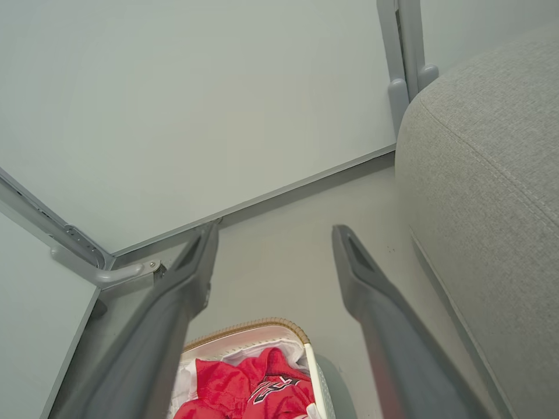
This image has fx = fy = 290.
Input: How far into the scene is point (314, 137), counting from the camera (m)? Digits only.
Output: 0.706
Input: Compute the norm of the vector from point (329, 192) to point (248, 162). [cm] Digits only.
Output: 24.9
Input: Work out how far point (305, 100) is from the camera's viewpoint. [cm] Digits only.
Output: 64.5
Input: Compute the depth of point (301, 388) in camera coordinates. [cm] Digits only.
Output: 37.6
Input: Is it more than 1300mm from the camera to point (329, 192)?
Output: no
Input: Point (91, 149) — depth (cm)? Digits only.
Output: 66.9
